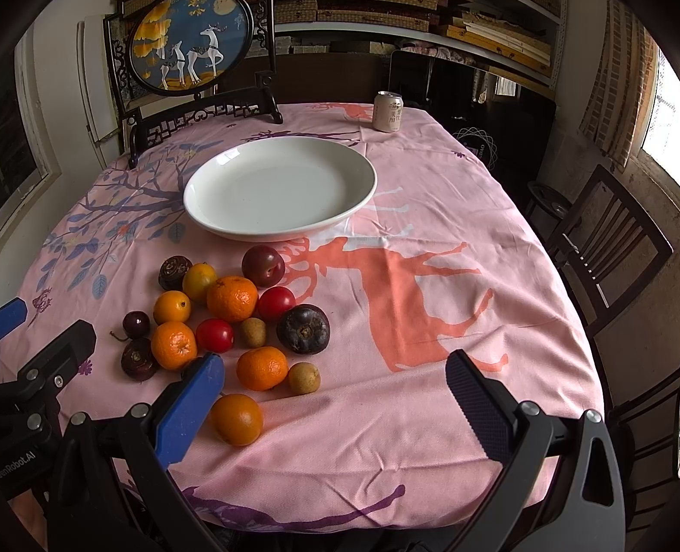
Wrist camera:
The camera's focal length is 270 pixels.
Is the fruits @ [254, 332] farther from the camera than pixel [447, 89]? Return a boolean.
False
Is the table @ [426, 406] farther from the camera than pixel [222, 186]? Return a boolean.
False
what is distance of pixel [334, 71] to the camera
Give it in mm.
About 966mm
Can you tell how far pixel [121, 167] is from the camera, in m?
About 0.442m
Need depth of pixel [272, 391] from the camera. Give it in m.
About 0.181m
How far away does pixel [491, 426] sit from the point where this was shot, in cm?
About 6.4cm
